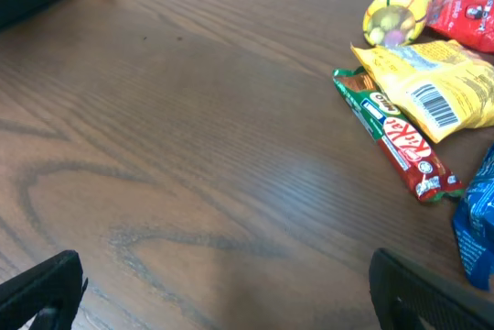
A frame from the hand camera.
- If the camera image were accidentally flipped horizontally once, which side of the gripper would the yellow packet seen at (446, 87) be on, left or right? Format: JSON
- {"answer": "left"}
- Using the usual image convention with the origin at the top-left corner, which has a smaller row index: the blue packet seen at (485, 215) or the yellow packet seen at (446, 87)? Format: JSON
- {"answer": "the yellow packet"}
